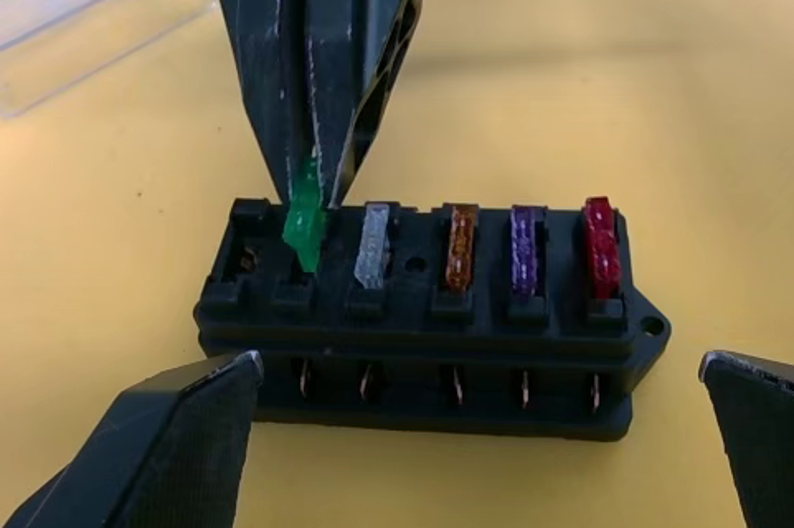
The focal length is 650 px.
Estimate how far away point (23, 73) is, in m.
0.235
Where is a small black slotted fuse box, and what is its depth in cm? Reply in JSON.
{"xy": [453, 317], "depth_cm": 12.8}
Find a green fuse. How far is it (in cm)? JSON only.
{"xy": [307, 216], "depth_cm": 12.2}
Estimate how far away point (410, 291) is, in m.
0.134
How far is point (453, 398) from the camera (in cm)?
14.1
